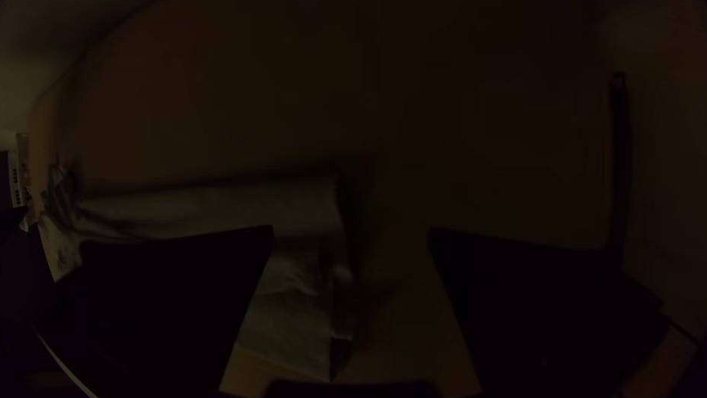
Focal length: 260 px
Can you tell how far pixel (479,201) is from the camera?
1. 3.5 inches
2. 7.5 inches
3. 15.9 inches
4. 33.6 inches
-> 2
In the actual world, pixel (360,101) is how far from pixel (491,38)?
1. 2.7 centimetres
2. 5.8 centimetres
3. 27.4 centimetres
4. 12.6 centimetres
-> 4
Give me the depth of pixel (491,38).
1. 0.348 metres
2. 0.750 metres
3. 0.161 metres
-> 3
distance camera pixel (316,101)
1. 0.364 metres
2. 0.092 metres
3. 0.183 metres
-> 3
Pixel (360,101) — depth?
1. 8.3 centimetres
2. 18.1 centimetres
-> 2
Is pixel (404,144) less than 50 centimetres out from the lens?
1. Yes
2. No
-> 1
